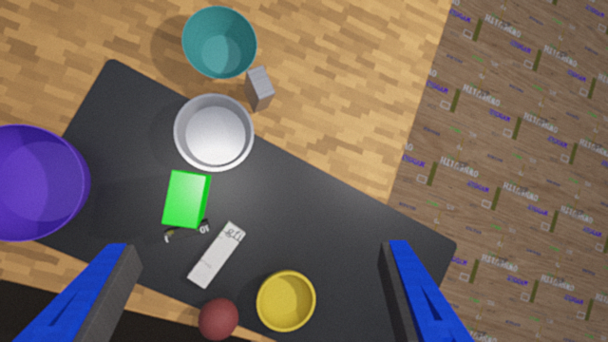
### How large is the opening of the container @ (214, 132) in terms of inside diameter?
~10.1 centimeters

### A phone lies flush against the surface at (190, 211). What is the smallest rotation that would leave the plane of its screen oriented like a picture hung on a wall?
~90°

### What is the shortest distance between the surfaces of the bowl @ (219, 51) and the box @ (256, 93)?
~1.1 centimeters

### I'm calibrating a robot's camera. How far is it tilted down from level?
~78°

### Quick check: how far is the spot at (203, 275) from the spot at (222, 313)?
~6.1 centimeters

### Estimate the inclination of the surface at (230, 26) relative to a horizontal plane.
~66°

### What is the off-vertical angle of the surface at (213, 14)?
~21°

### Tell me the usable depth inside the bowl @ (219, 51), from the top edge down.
~4.9 centimeters

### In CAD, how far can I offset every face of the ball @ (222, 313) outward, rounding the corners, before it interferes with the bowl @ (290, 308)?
~2.8 centimeters

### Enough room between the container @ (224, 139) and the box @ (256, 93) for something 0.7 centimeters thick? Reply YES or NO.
YES

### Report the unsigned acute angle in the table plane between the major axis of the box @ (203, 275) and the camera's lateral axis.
~53°

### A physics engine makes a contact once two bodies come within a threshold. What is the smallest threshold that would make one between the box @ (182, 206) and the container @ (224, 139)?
~0.7 centimeters

